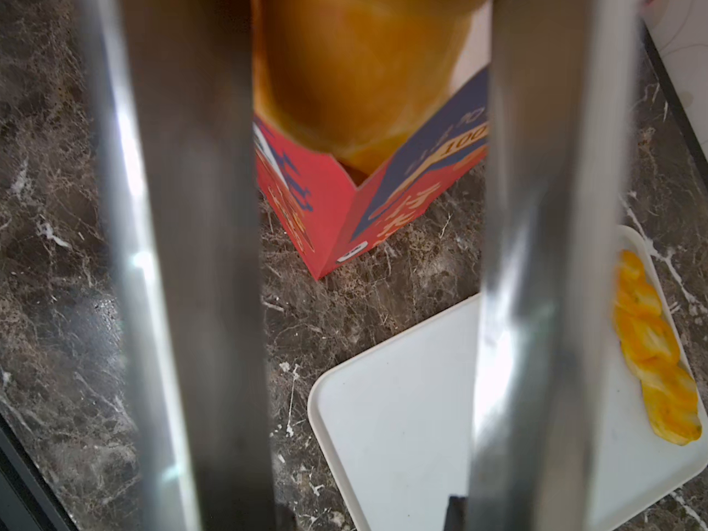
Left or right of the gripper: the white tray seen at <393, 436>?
right
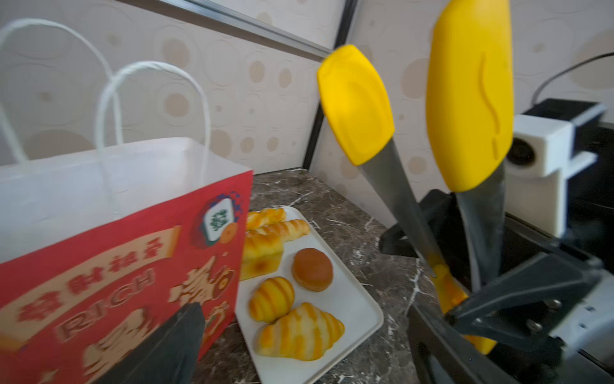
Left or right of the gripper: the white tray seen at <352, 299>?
right
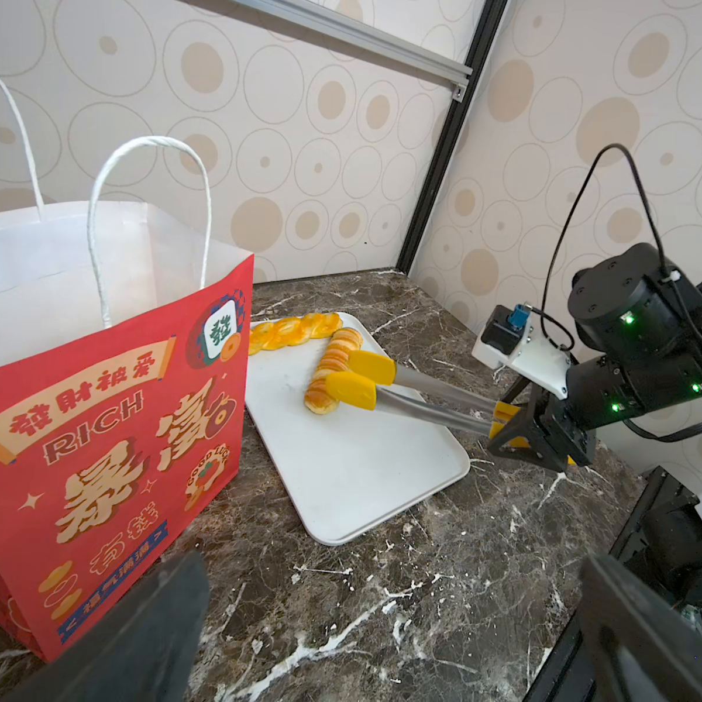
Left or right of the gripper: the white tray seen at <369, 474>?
left
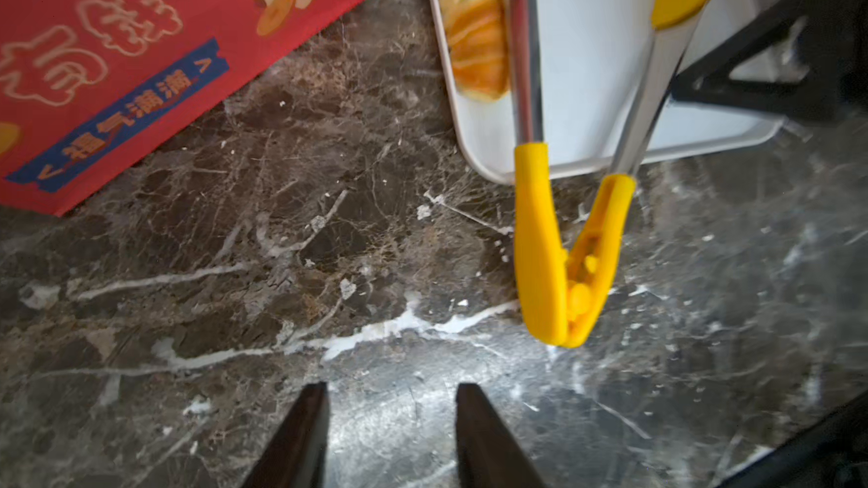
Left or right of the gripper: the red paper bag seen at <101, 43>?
left
